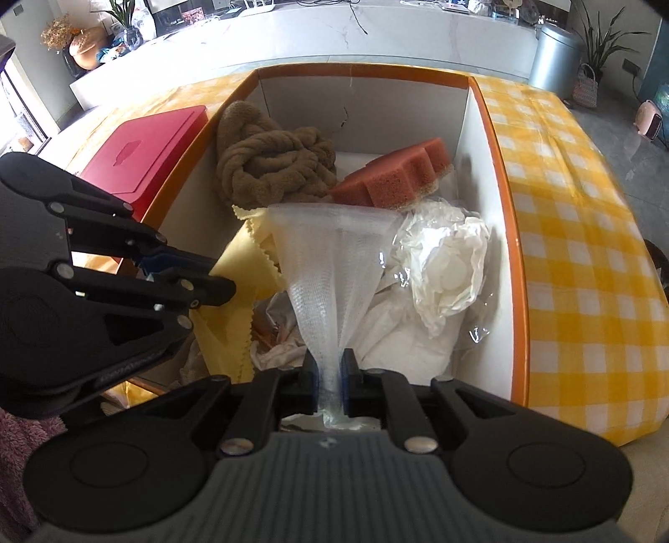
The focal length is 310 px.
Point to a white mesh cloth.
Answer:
(330,259)

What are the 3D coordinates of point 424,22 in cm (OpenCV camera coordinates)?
(46.1, -125.7, 108.0)

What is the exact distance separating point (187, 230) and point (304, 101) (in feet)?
0.583

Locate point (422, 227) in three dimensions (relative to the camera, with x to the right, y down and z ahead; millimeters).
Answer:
(57, -33, 183)

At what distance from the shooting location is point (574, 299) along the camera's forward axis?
0.226 meters

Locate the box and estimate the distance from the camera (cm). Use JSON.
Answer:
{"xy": [508, 209], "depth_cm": 15.0}

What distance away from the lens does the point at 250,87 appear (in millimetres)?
246

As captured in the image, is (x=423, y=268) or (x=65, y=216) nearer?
(x=65, y=216)

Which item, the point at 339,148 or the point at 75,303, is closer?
the point at 75,303

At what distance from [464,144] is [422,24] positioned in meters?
1.430

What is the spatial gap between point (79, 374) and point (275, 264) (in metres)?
0.121

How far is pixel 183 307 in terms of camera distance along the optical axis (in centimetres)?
12.7

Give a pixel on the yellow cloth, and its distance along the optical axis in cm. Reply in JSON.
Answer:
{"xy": [246, 267], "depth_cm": 16.8}

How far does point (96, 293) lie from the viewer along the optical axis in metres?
0.092

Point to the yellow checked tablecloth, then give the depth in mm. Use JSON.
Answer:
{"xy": [585, 234], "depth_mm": 256}

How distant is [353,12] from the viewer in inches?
43.13

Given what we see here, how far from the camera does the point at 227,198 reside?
0.222m

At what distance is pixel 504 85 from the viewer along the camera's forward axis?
1.345ft

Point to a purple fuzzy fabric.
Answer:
[21,438]

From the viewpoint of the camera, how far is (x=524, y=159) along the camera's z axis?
314 millimetres

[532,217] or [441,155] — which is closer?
[441,155]

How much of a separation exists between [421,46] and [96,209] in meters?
1.677
